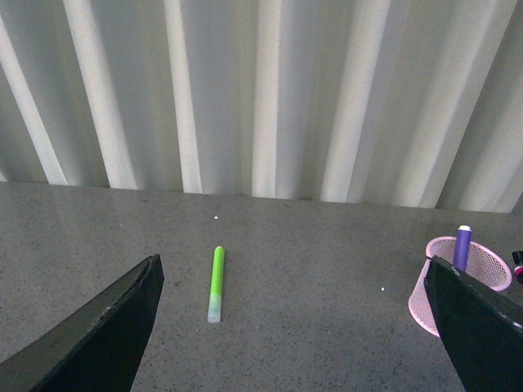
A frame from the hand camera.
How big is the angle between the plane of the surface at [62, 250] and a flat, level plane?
0°

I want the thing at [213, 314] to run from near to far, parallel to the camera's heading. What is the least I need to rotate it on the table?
4°

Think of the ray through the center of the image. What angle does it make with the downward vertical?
60°

